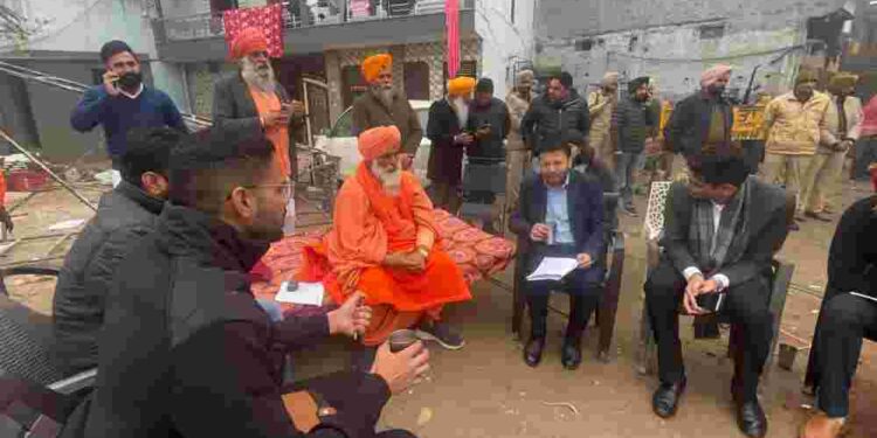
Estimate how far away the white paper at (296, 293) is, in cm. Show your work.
Edge pixels: (277, 292), (325, 295)
True span ≈ 26.6 cm
Span in the image = √((325 - 277)² + (295 - 292)²) = 48 px
Focal length ≈ 480 px
Depth = focal length × true span / span in the image = 480 × 26.6 / 48 = 266.0 cm
